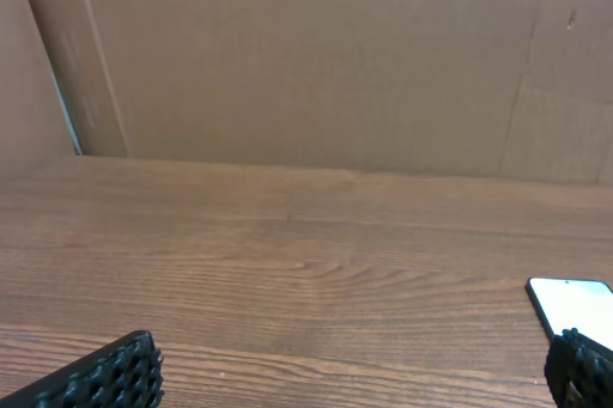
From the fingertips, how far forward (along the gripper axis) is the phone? about 20 cm
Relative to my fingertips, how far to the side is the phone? 21 cm to the right
